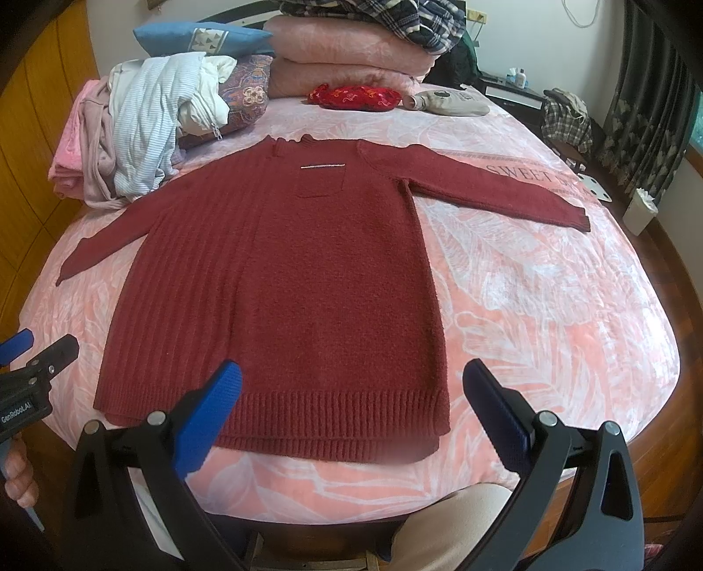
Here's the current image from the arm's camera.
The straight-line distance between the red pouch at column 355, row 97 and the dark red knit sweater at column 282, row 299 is 68.7 cm.
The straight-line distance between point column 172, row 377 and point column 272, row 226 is 24.8 cm.
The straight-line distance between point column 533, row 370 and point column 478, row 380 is 22.0 cm.
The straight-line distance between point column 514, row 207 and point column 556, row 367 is 28.1 cm.
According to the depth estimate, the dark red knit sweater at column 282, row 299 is 30.5 cm from the camera.
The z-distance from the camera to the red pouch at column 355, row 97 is 65.8 cm.
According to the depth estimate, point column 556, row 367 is 24.1 cm from the camera.
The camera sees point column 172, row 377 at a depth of 24.9 cm.
